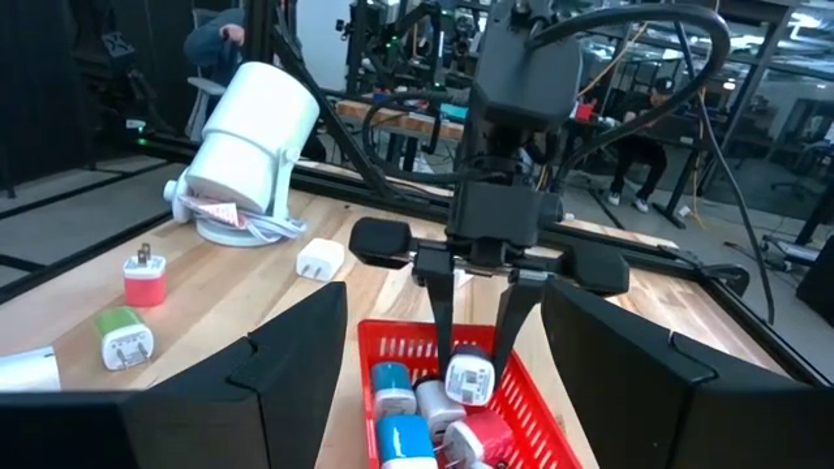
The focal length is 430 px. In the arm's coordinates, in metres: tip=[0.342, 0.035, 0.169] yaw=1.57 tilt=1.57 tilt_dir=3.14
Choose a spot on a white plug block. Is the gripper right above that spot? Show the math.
White plug block: at (319, 259)
Where the gripper would land: below the picture
Offset right in the picture ≈ -0.090 m
Offset up in the picture ≈ 0.310 m
Picture right, in the arm's axes = (cos(yaw), sin(yaw)) = (cos(1.57), sin(1.57)) = (0.001, 1.000)
Picture up, in the arm's axes = (-sin(yaw), cos(yaw)) = (-1.000, 0.001)
Move = offset right × picture right + offset up × picture up = -0.090 × (0.001, 1.000) + 0.310 × (-1.000, 0.001) = (-0.310, -0.090) m
Goal = tip + move = (0.342, 0.035) + (-0.310, -0.090) = (0.032, -0.055) m
Length of the move = √((-0.310)² + (-0.090)²) = 0.323 m
Lined up (within 0.02 m)? 0.323 ≥ 0.02, so no
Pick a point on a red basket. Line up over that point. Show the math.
Red basket: at (395, 340)
Where the gripper would land: below the picture
Offset right in the picture ≈ -0.005 m
Offset up in the picture ≈ 0.173 m
Picture right, in the arm's axes = (cos(yaw), sin(yaw)) = (cos(1.57), sin(1.57)) = (0.001, 1.000)
Picture up, in the arm's axes = (-sin(yaw), cos(yaw)) = (-1.000, 0.001)
Move = offset right × picture right + offset up × picture up = -0.005 × (0.001, 1.000) + 0.173 × (-1.000, 0.001) = (-0.173, -0.005) m
Goal = tip + move = (0.342, 0.035) + (-0.173, -0.005) = (0.169, 0.030) m
Length of the move = √((-0.173)² + (-0.005)²) = 0.173 m
Lined up before the move (within 0.02 m)? 0.173 ≥ 0.02, so no
